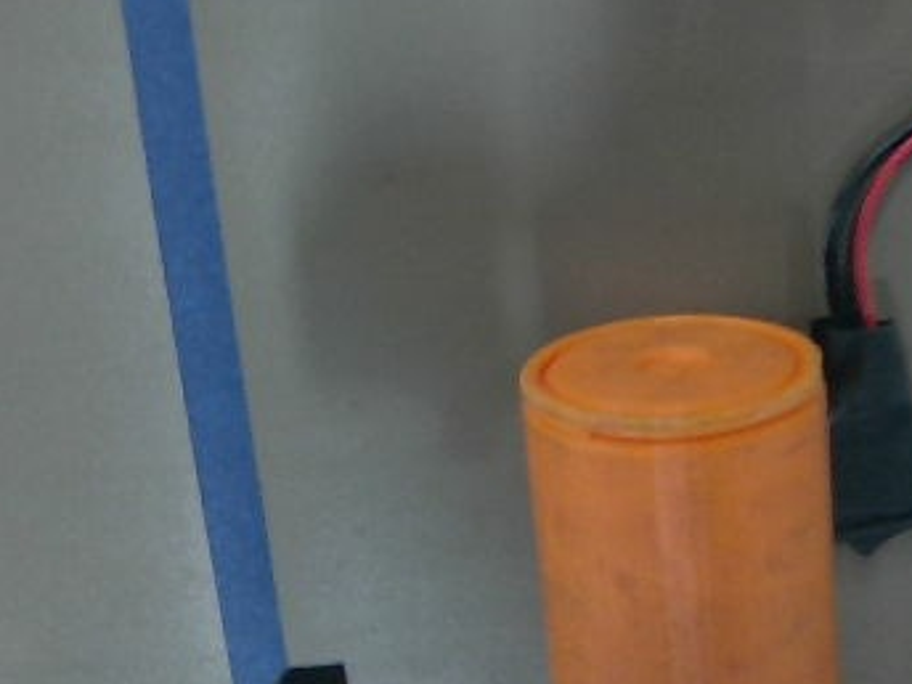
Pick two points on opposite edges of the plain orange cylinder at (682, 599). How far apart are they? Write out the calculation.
Real span: about 4.2 cm
Endpoints: (548, 609), (831, 590)
Span in the image = sqrt((831 - 548)^2 + (609 - 590)^2) = 284 px
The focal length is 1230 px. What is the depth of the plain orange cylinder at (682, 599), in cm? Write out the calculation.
Distance from the camera = focal length * real span / span in the image = 1230 * 4.2 / 284 = 18.2 cm
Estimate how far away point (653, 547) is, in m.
0.171
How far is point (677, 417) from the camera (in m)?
0.167
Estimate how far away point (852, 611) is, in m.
0.223
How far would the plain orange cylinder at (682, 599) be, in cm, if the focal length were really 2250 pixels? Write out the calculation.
Distance from the camera = focal length * real span / span in the image = 2250 * 4.2 / 284 = 33.3 cm
